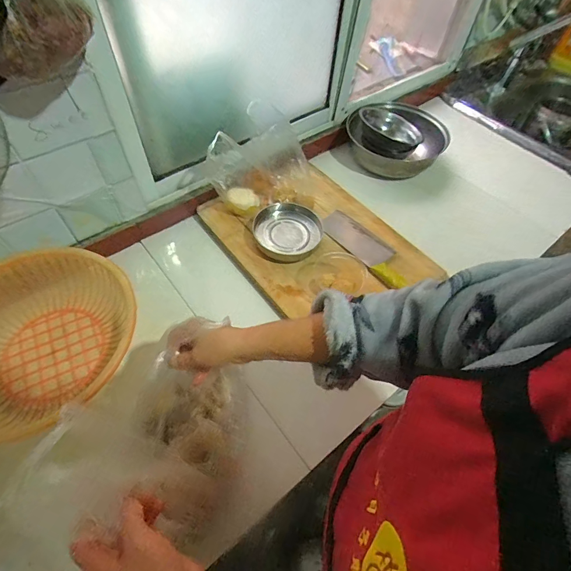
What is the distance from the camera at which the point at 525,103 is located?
116.3 cm

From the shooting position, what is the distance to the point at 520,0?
93.9 cm

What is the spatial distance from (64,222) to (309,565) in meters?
1.093

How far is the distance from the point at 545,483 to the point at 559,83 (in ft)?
4.355

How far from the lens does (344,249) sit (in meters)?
0.774

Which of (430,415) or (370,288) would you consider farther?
(370,288)

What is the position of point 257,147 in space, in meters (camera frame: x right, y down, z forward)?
(-0.059, -0.287, 0.728)

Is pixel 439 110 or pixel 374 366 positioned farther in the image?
pixel 439 110

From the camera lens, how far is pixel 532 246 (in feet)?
2.745

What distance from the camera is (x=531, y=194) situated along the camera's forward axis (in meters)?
0.892

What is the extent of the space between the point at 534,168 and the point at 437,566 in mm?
1025

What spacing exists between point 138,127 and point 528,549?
0.726m

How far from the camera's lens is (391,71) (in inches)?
42.76

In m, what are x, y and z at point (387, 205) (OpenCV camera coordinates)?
(0.259, -0.205, 0.901)

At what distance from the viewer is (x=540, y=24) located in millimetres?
1041

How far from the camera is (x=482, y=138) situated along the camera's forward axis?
3.128ft

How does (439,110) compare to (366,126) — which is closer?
(366,126)

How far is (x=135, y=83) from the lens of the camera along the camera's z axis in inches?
22.94

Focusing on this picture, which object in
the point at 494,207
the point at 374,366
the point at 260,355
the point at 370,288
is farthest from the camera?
the point at 494,207

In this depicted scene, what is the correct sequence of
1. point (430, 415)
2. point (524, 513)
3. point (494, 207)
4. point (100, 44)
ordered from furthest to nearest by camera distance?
point (494, 207) → point (100, 44) → point (430, 415) → point (524, 513)

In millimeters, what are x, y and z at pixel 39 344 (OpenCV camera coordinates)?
(-446, 107, 642)

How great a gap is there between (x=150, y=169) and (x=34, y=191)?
20.6 centimetres

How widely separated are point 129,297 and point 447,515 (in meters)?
0.553
